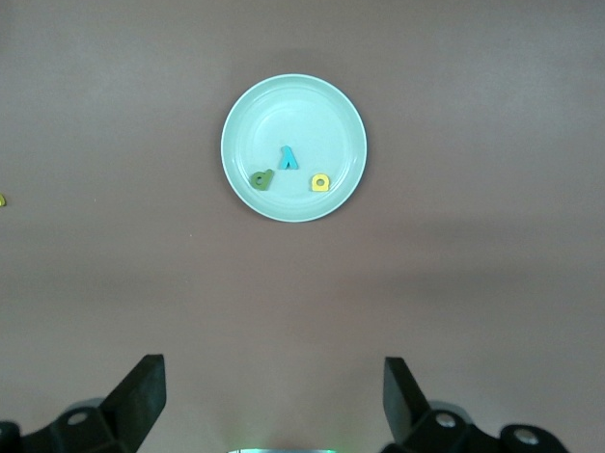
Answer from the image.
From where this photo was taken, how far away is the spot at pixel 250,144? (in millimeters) Roughly 526 mm.
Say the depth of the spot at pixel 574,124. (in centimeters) Approximately 52.8 cm.
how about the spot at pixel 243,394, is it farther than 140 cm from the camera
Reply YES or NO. NO
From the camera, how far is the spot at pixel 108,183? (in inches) Roughly 21.3 in from the viewpoint.
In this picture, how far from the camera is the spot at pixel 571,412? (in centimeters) Approximately 63.2 cm.
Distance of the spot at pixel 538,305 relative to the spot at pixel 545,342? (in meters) Around 0.070 m, point to point.
